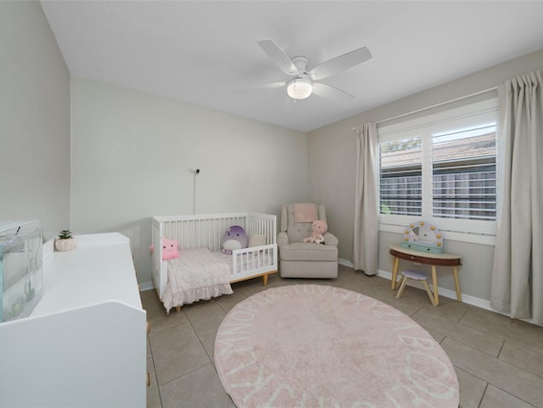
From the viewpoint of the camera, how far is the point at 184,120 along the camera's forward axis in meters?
2.96

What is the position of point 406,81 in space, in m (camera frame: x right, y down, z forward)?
(1.52, -1.37, 2.46)

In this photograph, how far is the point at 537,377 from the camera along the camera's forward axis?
1409mm

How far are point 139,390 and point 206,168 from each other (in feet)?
9.22

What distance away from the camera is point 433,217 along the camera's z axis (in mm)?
2655

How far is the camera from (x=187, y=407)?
4.02 feet

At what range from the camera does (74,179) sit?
231 centimetres

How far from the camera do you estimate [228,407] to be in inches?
48.1

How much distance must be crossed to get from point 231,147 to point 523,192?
10.8 ft

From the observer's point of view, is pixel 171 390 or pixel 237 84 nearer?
pixel 171 390

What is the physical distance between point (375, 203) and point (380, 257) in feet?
2.60

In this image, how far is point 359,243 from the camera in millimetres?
3325

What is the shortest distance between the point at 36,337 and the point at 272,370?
1335 millimetres

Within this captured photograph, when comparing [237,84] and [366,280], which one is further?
[366,280]

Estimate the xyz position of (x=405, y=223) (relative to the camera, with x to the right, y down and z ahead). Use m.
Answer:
(1.79, 0.26, 2.91)

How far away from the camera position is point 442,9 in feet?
5.01

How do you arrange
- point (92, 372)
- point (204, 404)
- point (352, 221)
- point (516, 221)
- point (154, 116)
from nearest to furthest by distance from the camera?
point (92, 372)
point (204, 404)
point (516, 221)
point (154, 116)
point (352, 221)

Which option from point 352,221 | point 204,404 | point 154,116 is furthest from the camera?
point 352,221

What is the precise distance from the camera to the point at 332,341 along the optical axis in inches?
68.1

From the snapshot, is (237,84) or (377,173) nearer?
(237,84)

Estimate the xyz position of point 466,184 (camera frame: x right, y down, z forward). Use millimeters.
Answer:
(2157, -217, 2425)

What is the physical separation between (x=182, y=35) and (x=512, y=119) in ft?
9.98

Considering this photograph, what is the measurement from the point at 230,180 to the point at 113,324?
9.52 feet
